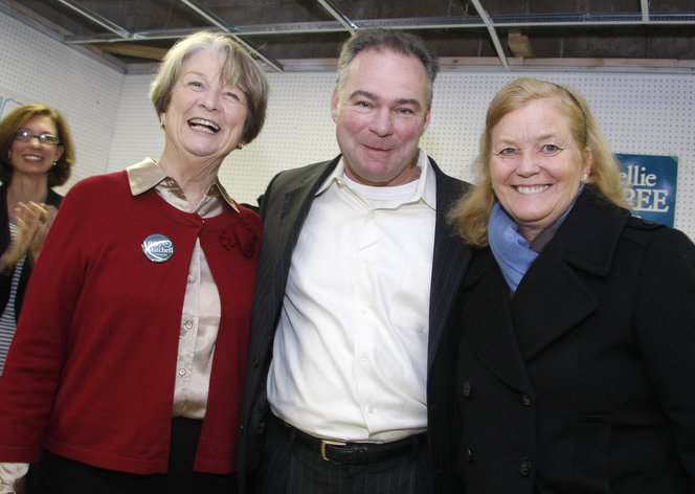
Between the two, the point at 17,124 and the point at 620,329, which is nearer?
the point at 620,329

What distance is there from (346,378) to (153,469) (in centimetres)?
53

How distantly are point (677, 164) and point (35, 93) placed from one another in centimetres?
438

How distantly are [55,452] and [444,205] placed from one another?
3.99ft

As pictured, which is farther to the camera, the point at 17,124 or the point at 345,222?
the point at 17,124

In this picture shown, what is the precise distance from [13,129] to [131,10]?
287 cm

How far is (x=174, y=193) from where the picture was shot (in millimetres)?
1676

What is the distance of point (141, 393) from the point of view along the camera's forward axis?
58.1 inches

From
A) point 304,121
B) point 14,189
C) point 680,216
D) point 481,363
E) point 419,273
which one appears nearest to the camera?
point 481,363

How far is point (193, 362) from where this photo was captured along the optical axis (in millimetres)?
1544

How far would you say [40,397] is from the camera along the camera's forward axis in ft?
4.81

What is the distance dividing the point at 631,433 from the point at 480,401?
0.34 meters

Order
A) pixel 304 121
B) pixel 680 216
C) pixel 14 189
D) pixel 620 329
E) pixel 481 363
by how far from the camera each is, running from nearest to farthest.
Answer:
pixel 620 329, pixel 481 363, pixel 14 189, pixel 680 216, pixel 304 121

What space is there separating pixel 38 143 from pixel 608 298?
2.46 meters

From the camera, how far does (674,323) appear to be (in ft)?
3.85

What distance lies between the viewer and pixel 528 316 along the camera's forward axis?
1.38 meters

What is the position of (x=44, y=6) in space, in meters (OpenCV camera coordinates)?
(-2.30, -1.82, 4.69)

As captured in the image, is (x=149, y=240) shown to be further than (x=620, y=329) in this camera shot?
Yes

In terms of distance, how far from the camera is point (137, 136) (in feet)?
16.7

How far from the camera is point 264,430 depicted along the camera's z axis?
1753mm

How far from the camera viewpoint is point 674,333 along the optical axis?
46.2 inches

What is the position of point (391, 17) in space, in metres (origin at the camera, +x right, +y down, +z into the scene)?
(0.33, -1.68, 4.43)

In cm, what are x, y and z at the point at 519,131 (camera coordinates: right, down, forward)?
(43, -29, 150)
